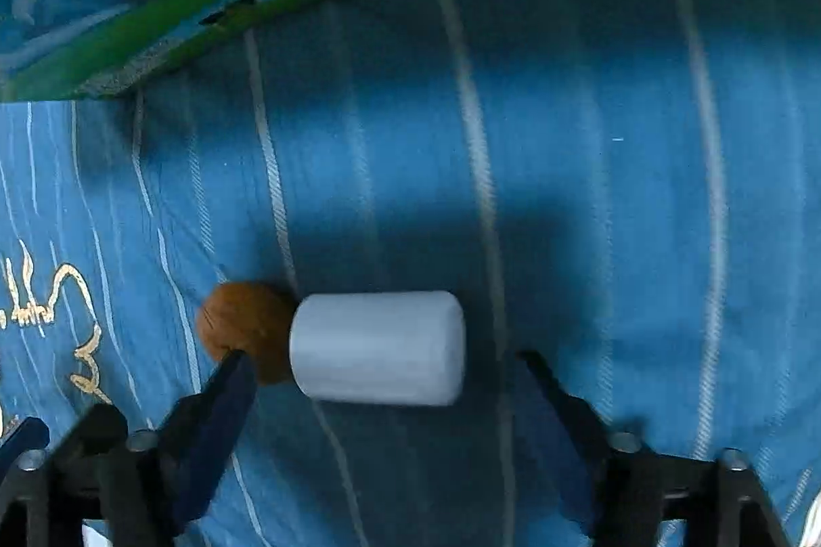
The breadth of the white cylinder near (357,347) is about 3 cm.
In the real scene, the white cylinder near (357,347) and the brown nut-like ball near (248,317) are separated by 4 cm, point to point.
